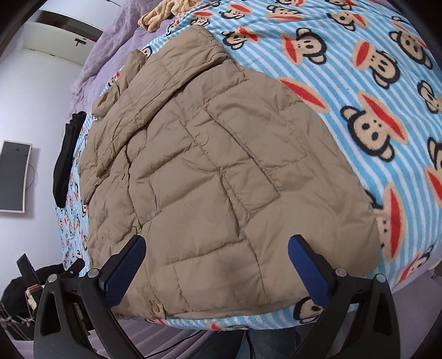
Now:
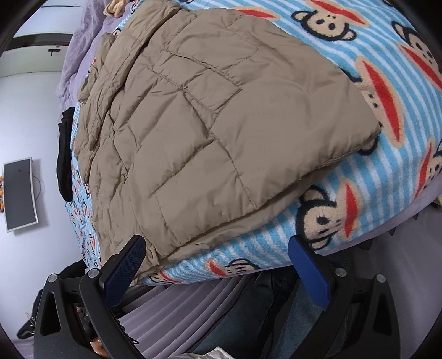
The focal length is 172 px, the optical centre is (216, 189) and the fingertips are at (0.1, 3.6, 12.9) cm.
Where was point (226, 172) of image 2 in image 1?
[250, 272]
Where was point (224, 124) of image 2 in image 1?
[258, 229]
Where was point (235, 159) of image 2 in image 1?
[261, 264]
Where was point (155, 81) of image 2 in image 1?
[187, 146]
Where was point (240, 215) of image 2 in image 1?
[254, 304]
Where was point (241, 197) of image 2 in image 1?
[260, 294]
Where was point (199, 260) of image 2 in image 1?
[203, 320]
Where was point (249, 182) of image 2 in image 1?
[270, 286]
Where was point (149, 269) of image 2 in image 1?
[149, 317]
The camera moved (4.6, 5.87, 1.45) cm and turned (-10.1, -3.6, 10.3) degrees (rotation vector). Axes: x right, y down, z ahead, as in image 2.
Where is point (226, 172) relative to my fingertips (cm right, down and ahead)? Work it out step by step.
Match in image 1: (250, 272)
Lens distortion: too large to triangulate
Depth ≈ 14.1 cm
Right of the camera = (x − centre x) × depth ÷ focal length = (226 − 216) × 14.1 ÷ 172 = 0.8 cm
Down from the camera = (y − centre y) × depth ÷ focal length = (172 − 189) × 14.1 ÷ 172 = -1.4 cm
From the fingertips = (right, down, depth) − fingertips = (0.8, -1.4, 14.1) − (0.1, 3.6, 12.9) = (0.7, -5.0, 1.2) cm
Between the fingers? no
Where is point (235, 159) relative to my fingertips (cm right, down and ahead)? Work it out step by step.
Match in image 1: (261, 264)
Lens distortion: too large to triangulate
Depth ≈ 13.5 cm
Right of the camera = (x − centre x) × depth ÷ focal length = (235 − 216) × 13.5 ÷ 172 = 1.5 cm
Down from the camera = (y − centre y) × depth ÷ focal length = (159 − 189) × 13.5 ÷ 172 = -2.4 cm
From the fingertips = (right, down, depth) − fingertips = (1.5, -2.4, 13.5) − (0.1, 3.6, 12.9) = (1.4, -6.0, 0.6) cm
Between the fingers? no
